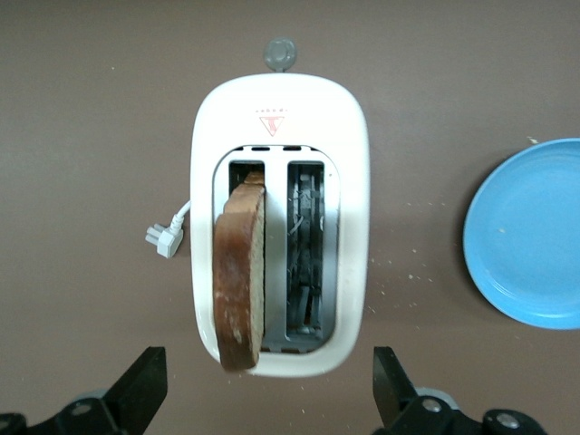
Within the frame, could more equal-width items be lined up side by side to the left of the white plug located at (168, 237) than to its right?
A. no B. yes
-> A
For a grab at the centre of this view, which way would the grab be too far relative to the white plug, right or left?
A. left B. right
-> B
